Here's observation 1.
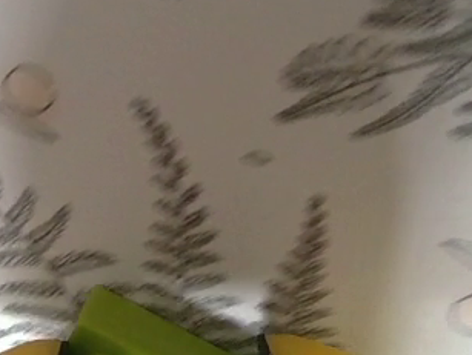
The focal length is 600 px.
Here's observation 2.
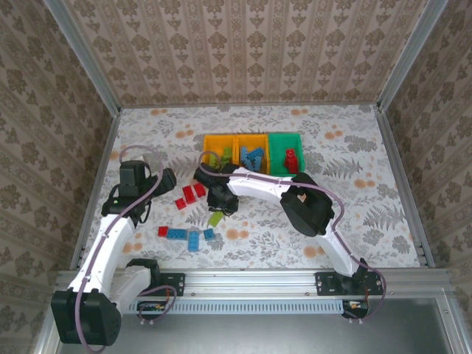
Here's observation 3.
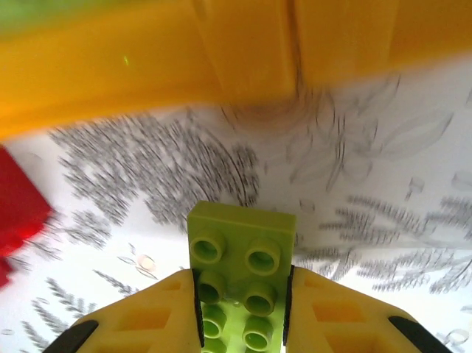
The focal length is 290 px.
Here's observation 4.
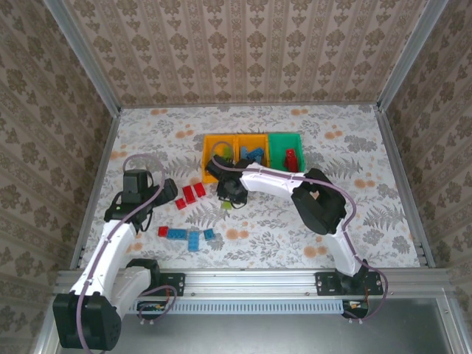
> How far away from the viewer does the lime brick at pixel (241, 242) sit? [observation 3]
8.5 centimeters
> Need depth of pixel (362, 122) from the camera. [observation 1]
8.1 centimeters
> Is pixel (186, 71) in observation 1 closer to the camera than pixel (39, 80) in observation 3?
yes
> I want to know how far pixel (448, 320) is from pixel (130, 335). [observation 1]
4.8 centimeters
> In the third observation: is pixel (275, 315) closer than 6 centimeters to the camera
no
